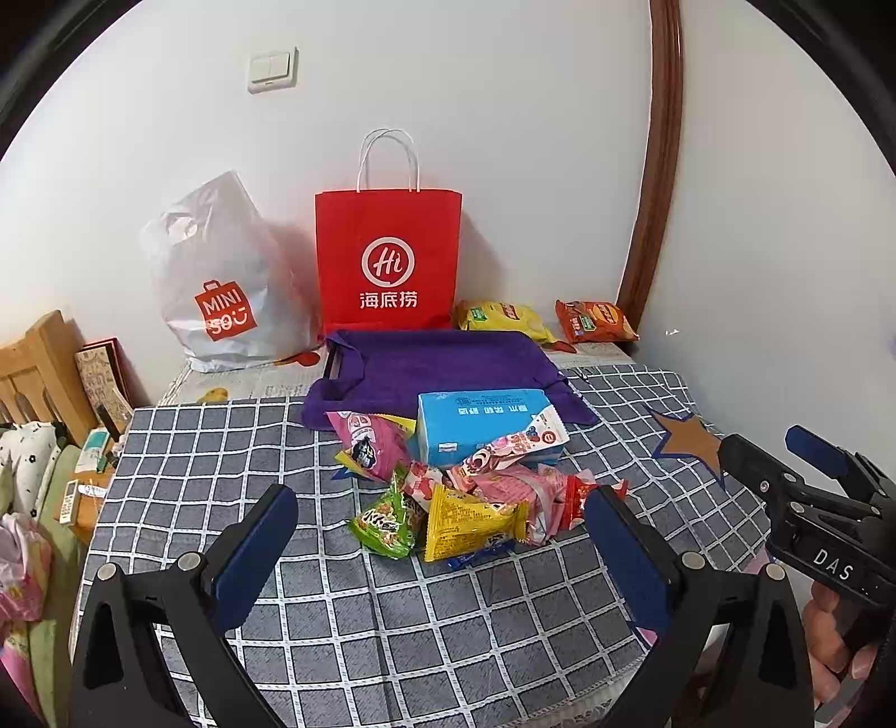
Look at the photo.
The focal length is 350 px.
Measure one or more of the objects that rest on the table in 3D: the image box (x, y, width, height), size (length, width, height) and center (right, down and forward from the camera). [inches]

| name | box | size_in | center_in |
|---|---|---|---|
| green candy bag | [348, 464, 78, 95] | [2.2, 2.2, 1.8] | [-2.0, 5.6, 10.8] |

